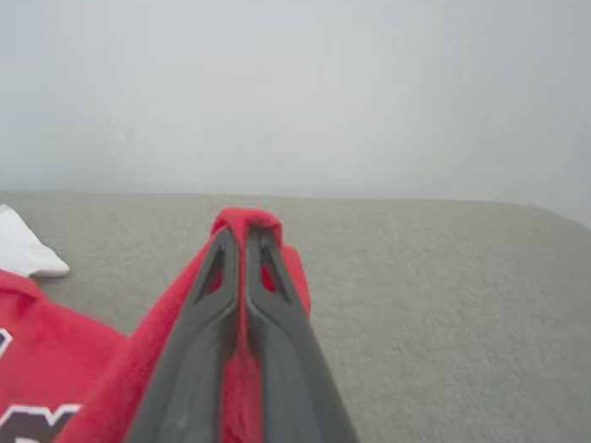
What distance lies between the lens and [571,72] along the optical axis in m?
0.517

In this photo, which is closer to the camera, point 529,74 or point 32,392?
point 32,392

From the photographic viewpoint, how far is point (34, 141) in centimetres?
53.8

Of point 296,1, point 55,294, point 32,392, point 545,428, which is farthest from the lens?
point 296,1

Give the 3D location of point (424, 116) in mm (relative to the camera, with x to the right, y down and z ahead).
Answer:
(163, -134, 541)

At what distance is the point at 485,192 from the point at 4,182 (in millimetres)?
691

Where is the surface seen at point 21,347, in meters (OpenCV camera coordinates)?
(-0.150, 0.069, 0.209)

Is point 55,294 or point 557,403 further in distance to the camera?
point 55,294

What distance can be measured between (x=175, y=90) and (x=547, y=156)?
49.6cm

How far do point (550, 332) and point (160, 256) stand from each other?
27.4 centimetres

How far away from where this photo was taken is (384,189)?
23.22 inches

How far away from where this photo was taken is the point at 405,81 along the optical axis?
1.702 feet

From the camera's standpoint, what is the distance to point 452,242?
357 mm

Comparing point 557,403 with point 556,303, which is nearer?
point 557,403

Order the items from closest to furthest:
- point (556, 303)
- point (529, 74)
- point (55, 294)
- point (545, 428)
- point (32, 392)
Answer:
point (32, 392) < point (545, 428) < point (55, 294) < point (556, 303) < point (529, 74)

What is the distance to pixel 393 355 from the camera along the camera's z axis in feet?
0.809

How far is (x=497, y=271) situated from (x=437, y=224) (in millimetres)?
73

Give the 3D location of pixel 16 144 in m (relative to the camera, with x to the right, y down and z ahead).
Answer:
(-0.389, -0.109, 0.539)

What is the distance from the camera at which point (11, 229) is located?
0.324m

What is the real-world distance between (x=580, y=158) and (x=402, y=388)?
502mm

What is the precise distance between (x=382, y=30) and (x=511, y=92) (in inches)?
7.09

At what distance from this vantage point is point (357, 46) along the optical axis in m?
0.497

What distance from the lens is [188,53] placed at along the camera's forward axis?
1.619 ft
